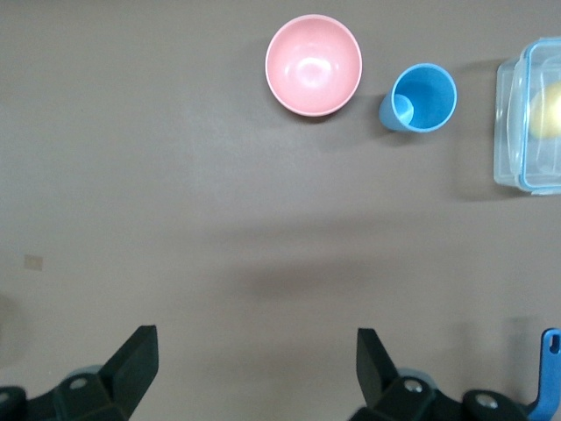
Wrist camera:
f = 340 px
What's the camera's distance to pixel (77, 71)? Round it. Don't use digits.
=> fifty-two centimetres
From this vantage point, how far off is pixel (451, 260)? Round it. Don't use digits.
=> fifty-six centimetres
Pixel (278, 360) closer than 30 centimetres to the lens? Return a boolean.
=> false
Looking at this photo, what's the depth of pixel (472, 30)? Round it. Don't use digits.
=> fifty-two centimetres
